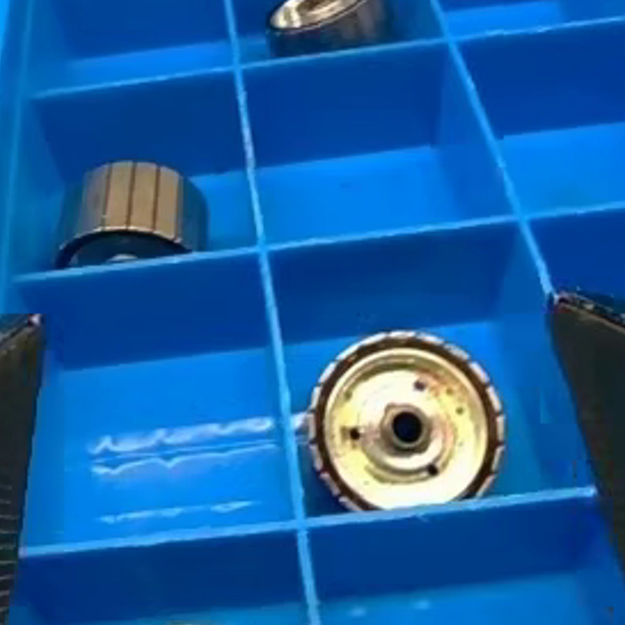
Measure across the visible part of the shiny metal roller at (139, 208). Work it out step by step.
True size ~ 3.2 cm
Endpoints: (63, 218), (204, 201)
Apparent size = sqrt((204 - 63)**2 + (218 - 201)**2) = 142 px
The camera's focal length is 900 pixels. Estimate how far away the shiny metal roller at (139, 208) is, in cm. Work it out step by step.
Distance = focal length * true size / apparent size = 900 * 3.2 / 142 = 20.3 cm
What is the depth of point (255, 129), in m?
0.230
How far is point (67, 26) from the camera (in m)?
0.270
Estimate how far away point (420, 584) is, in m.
0.164
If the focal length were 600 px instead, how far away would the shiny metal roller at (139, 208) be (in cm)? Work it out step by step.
Distance = focal length * true size / apparent size = 600 * 3.2 / 142 = 13.5 cm
